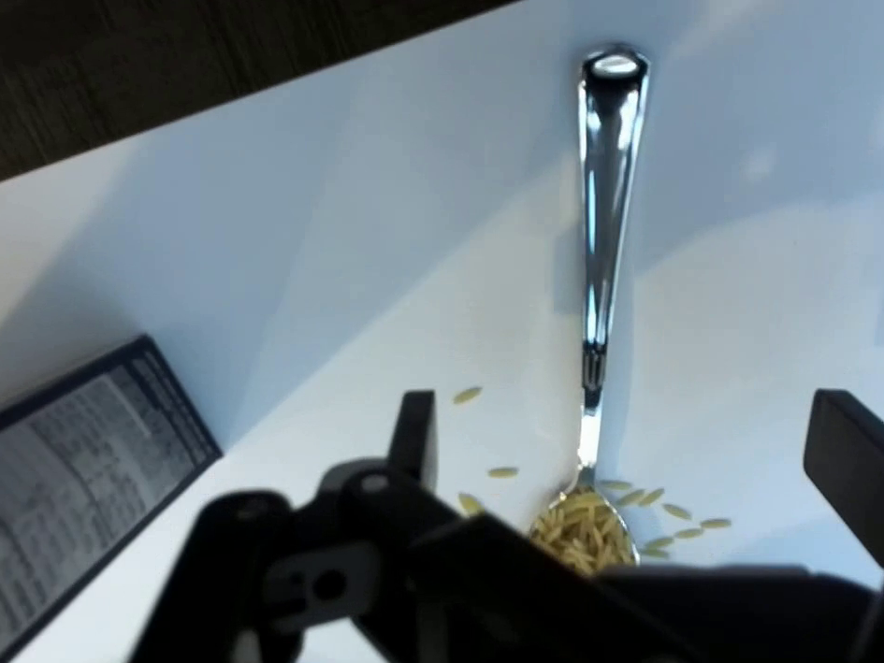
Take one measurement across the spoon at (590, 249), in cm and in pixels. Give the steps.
True span ≈ 12.1 cm
Edge pixels: (585, 493), (595, 52)
Span in the image = √((595 - 585)² + (493 - 52)²) = 441 px
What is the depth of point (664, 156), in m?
0.175
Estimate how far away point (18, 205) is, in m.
0.192
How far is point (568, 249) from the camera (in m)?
0.184
